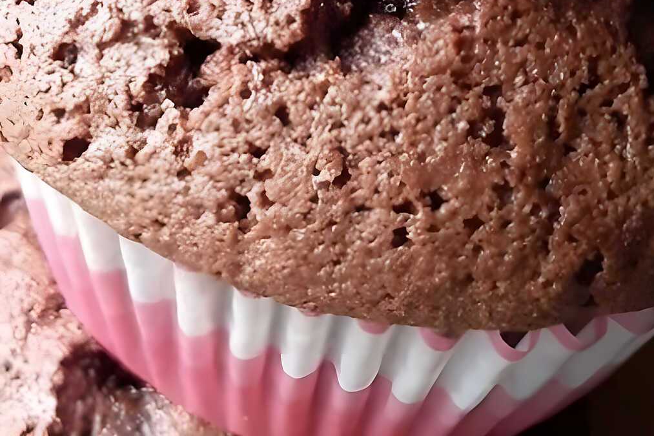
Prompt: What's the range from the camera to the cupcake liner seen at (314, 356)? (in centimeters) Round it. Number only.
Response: 21

